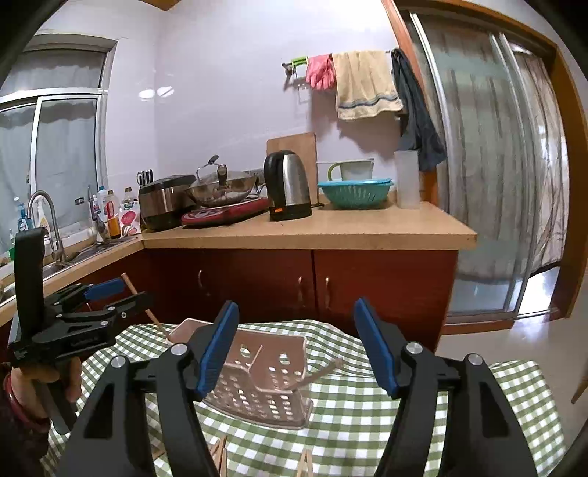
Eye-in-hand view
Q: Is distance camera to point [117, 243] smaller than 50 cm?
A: No
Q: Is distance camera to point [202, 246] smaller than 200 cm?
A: Yes
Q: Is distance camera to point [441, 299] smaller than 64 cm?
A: Yes
